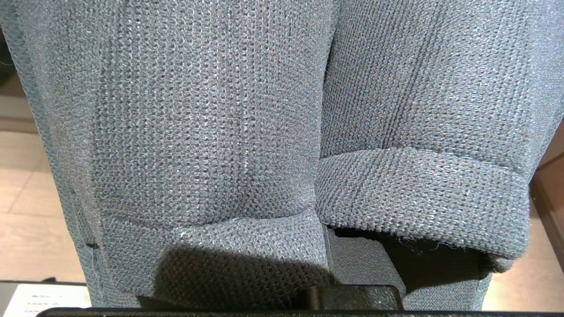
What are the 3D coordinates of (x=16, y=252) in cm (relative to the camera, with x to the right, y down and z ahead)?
(-64.3, 22.6, 67.2)

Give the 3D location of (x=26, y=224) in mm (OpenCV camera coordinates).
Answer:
(-651, 168, 709)

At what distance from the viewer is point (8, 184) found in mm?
761

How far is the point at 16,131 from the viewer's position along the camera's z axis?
33.33 inches

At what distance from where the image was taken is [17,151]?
0.82 meters

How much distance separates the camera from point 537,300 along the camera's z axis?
0.69m

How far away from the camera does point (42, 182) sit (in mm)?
772

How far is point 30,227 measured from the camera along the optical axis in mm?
706

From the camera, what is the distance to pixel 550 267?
28.96 inches

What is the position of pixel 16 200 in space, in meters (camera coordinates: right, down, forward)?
(-0.706, 0.111, 0.740)

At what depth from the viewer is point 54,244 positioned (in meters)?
0.69

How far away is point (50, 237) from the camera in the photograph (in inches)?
27.37
